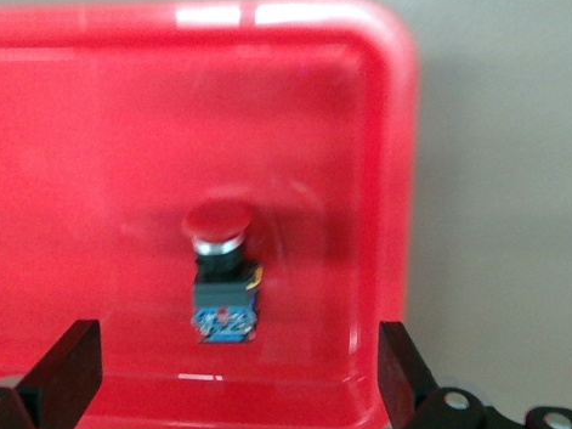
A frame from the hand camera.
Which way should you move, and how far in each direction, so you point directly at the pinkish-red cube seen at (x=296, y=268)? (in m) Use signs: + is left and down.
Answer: not in frame
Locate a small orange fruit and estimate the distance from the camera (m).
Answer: not in this picture
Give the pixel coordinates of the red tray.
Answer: (x=1, y=125)
